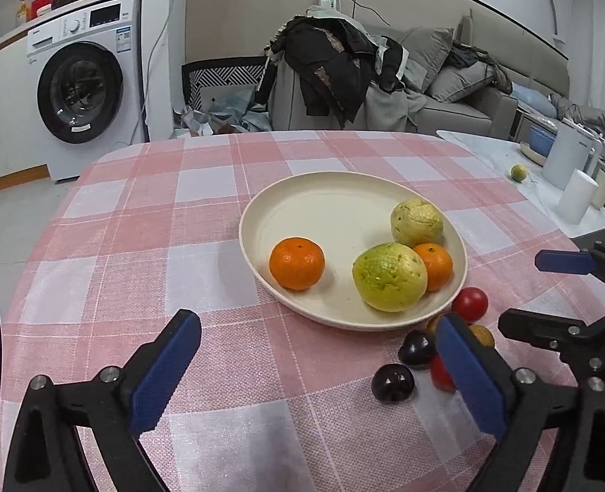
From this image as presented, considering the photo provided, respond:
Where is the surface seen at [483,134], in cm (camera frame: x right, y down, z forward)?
(101.0, -61.5, 131.4)

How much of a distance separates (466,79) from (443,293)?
1594 millimetres

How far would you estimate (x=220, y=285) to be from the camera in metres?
0.219

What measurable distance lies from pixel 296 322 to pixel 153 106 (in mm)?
1281

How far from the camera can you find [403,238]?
9.27 inches

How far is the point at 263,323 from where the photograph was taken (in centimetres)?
19.7

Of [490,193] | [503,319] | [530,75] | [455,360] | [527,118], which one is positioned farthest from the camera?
[530,75]

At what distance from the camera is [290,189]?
0.964 ft

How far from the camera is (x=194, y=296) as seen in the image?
208 millimetres

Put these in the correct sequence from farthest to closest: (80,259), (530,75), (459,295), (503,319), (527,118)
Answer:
(530,75) → (527,118) → (80,259) → (459,295) → (503,319)

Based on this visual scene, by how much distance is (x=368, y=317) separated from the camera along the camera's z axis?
0.660 ft

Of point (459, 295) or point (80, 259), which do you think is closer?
point (459, 295)

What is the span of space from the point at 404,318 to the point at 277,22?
179.2 cm

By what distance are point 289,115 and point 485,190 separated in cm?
89.8

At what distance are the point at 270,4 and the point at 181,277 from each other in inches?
69.00

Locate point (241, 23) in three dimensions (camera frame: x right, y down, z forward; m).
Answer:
(-0.373, -1.273, 1.301)

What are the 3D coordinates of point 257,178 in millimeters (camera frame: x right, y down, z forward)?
(-54, -81, 343)

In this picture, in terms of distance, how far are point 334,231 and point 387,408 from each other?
163 mm

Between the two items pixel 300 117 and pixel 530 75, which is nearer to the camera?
pixel 300 117

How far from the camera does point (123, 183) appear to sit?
1.048 ft

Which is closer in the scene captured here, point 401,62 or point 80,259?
point 80,259

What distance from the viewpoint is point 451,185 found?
37.3 centimetres

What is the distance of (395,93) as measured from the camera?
108.1cm
